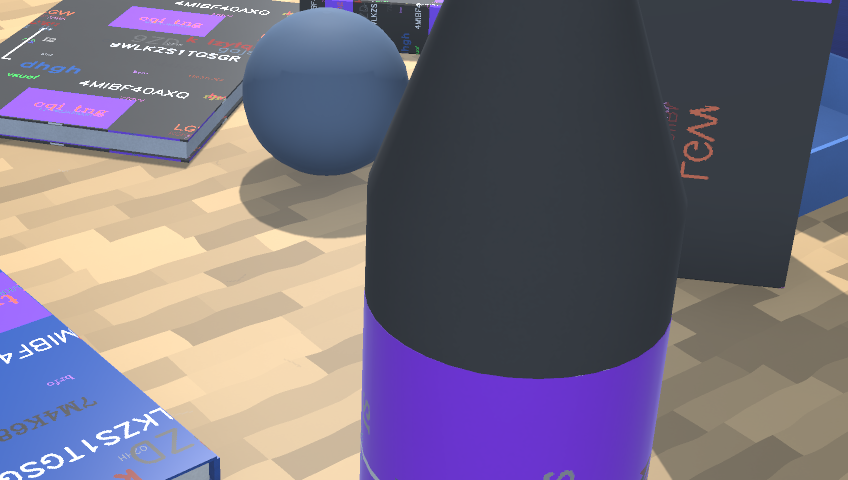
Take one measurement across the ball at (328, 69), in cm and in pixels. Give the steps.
Actual size ≈ 6.6 cm
Edges: (287, 165), (353, 13)
Size in the image = √((353 - 287)² + (165 - 13)²) = 166 px
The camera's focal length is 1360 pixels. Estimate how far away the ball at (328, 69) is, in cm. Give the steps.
Depth = focal length × actual size / size in the image = 1360 × 6.6 / 166 = 54.1 cm
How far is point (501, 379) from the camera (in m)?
0.240
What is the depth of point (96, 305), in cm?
47.4
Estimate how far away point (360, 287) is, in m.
0.492
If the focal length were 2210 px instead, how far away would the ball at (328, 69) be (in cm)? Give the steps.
Depth = focal length × actual size / size in the image = 2210 × 6.6 / 166 = 87.9 cm
